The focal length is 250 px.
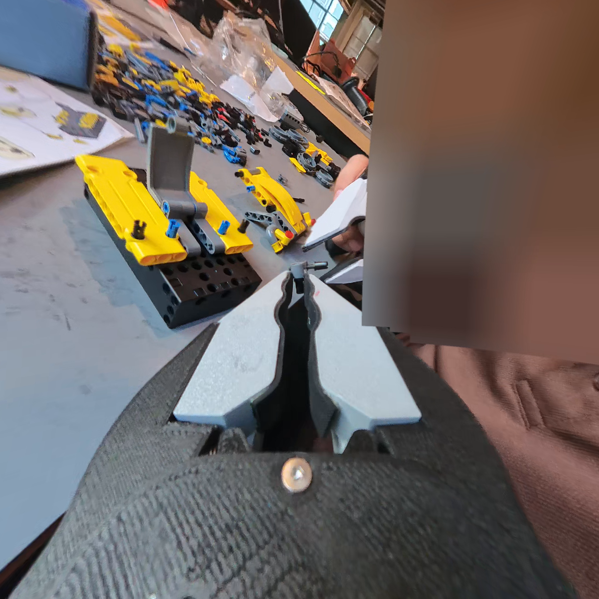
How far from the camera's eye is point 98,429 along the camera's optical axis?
3.73 inches

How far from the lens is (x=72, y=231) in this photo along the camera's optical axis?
0.451 feet

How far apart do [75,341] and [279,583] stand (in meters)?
0.118

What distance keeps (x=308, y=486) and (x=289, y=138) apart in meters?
0.540

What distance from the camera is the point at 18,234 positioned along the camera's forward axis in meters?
0.121

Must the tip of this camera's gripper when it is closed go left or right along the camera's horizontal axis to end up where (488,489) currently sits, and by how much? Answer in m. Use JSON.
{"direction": "right", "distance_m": 0.039}

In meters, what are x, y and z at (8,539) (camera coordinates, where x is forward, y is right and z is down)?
(0.070, -0.081, 0.067)

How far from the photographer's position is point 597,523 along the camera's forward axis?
0.113 m

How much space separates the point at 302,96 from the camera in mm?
726

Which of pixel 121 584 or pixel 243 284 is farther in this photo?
pixel 243 284

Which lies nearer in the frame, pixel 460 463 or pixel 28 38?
pixel 460 463

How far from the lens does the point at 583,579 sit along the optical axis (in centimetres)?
11.0

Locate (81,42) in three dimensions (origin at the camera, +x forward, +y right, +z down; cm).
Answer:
(19.9, -17.2, -20.3)

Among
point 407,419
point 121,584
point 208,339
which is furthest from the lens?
point 208,339

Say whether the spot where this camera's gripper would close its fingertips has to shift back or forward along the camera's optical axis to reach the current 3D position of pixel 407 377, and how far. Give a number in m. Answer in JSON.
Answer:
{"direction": "back", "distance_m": 0.078}

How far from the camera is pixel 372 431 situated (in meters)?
0.062

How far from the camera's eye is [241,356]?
0.265 ft

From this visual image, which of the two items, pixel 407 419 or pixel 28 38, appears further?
pixel 28 38

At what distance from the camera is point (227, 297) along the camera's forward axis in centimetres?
14.9

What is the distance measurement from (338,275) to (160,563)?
0.456 feet

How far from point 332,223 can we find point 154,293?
10.9cm

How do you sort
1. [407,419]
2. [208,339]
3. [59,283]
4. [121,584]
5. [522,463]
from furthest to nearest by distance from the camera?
[522,463] > [59,283] > [208,339] > [407,419] > [121,584]

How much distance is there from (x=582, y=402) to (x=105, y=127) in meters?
0.384

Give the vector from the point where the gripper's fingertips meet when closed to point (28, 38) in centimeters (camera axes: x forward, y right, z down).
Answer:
(2.8, -19.4, -17.2)

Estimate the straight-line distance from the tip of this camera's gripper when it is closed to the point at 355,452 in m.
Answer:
0.109

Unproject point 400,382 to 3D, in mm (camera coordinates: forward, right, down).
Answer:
(73, 29, 24)

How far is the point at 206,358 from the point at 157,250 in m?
0.070
